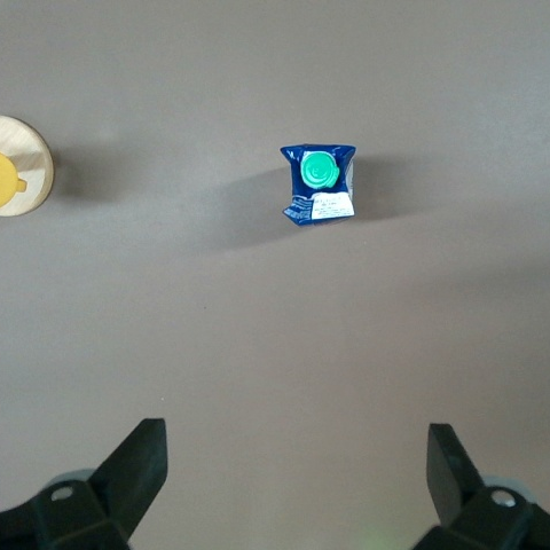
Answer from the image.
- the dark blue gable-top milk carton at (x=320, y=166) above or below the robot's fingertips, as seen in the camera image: above
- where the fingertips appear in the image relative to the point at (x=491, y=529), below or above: above
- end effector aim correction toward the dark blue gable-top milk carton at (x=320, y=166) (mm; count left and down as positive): [-5, -142]
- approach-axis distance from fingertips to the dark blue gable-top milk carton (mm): 242
